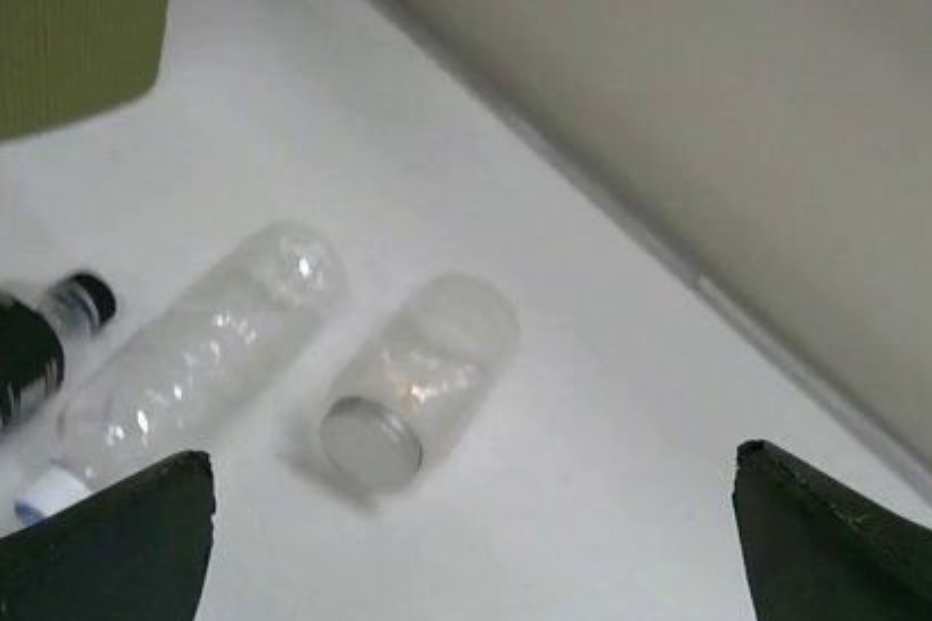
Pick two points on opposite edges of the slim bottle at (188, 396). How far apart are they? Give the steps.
Real span ≈ 6.3 cm
Edge pixels: (134, 339), (220, 430)
Span in the image = √((220 − 134)² + (430 − 339)²) = 125 px
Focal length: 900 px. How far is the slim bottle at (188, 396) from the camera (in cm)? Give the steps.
Depth = focal length × real span / span in the image = 900 × 6.3 / 125 = 45.4 cm
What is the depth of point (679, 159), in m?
0.711
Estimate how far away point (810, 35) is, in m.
0.600
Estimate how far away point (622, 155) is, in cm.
74.7
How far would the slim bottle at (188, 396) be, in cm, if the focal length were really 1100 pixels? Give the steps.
Depth = focal length × real span / span in the image = 1100 × 6.3 / 125 = 55.4 cm
